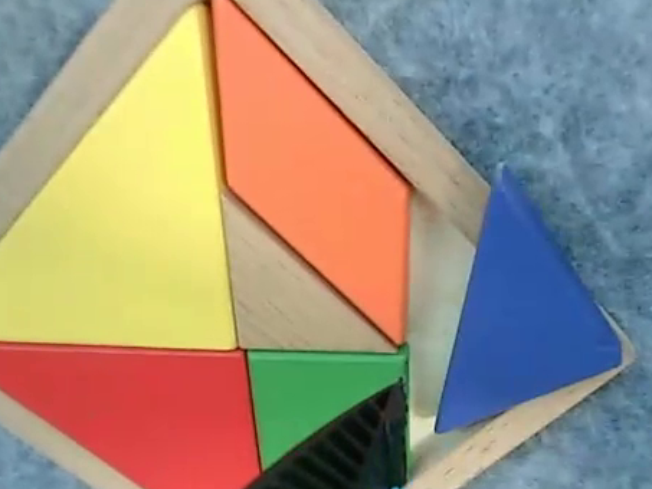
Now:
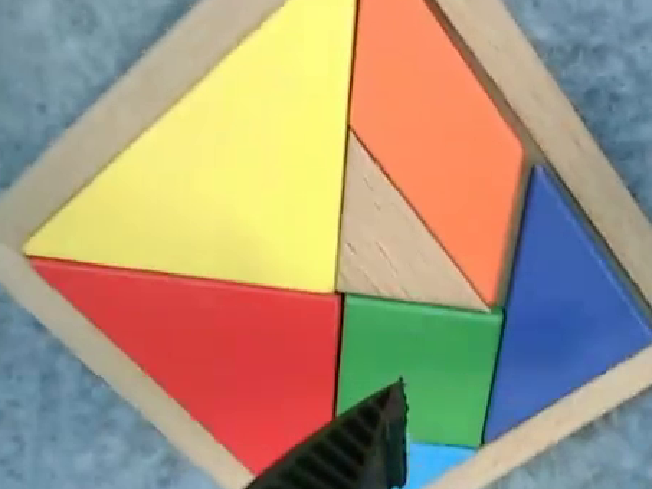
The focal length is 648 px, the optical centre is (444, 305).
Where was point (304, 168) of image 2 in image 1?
[186, 232]
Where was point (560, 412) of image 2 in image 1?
[484, 439]
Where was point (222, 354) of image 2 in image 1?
[140, 414]
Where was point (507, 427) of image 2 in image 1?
[434, 459]
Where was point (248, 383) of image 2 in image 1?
[171, 439]
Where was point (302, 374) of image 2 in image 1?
[222, 426]
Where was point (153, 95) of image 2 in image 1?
[25, 176]
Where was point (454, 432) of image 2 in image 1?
hidden
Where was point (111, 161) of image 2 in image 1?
out of view
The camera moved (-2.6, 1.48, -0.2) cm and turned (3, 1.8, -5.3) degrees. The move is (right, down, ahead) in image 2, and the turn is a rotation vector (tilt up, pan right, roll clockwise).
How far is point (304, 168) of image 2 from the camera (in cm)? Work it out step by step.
In image 1: (186, 232)
Lens distortion: small
With the camera's turn undone = (186, 232) rotated by (-3, -1.8, 5.3) degrees = (170, 241)
Disparity in x = 170 - 304 = -134 px
Pixels from centre = 170 - 444 = -274 px
Depth = (focal length × move right - pixels from centre × move ahead) / disparity = (648 × (-2.6) - (-274) × (-0.2)) / (-134) = (-1684.8 - 54.8) / (-134) = -1739.6 / (-134) = 13.0 cm
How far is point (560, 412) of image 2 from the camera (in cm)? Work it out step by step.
In image 1: (484, 439)
Lens distortion: small
With the camera's turn undone = (484, 439) rotated by (-3, -1.8, 5.3) degrees = (450, 477)
Disparity in x = 450 - 560 = -110 px
Pixels from centre = 450 - 444 = 6 px
Depth = (focal length × move right - pixels from centre × move ahead) / disparity = (648 × (-2.6) - 6 × (-0.2)) / (-110) = (-1684.8 - (-1.2)) / (-110) = -1683.6 / (-110) = 15.3 cm
